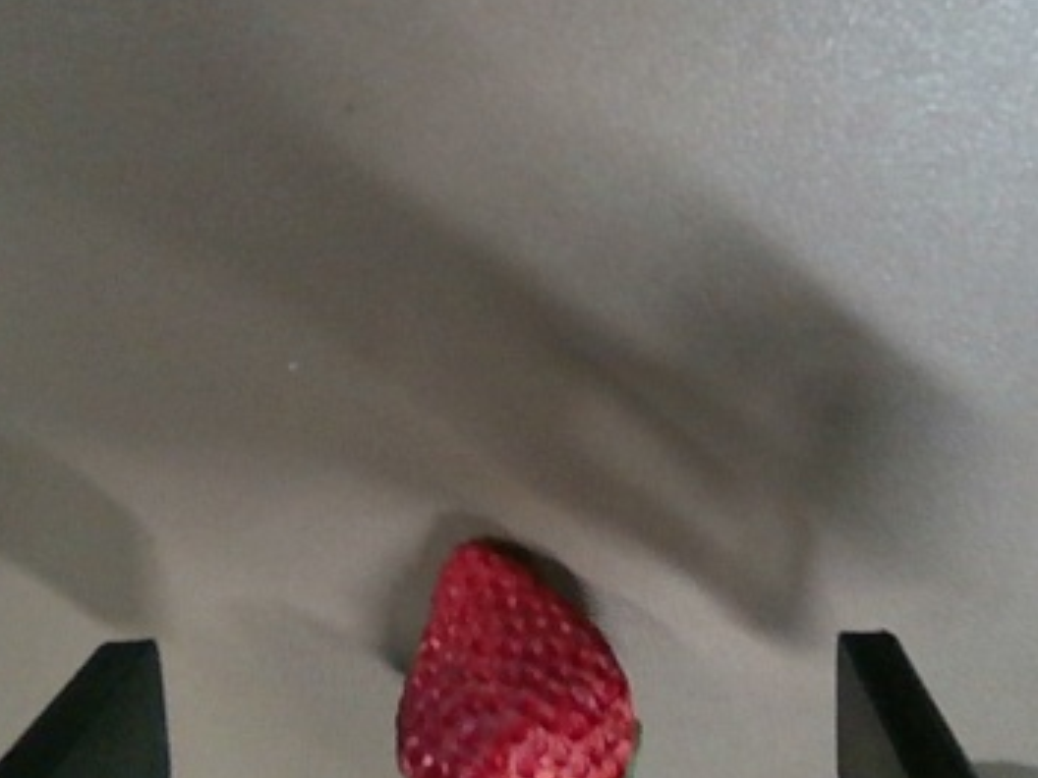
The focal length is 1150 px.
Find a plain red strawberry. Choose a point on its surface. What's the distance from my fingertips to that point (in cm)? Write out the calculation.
Where the fingertips would meet: at (504, 664), depth ~ 16.4 cm
Plain red strawberry: at (517, 729), depth ~ 13.7 cm
Forward = object depth - fingertip depth = 13.7 - 16.4 = -2.7 cm
Right of the fingertips ~ 0.3 cm
Down from the fingertips ~ -0.2 cm
Distance = sqrt(forward**2 + right**2 + down**2) = sqrt((-2.7)**2 + 0.3**2 + (-0.2)**2) = 2.7 cm
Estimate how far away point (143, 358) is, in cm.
14.9
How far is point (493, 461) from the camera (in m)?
0.153
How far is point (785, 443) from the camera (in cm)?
15.1
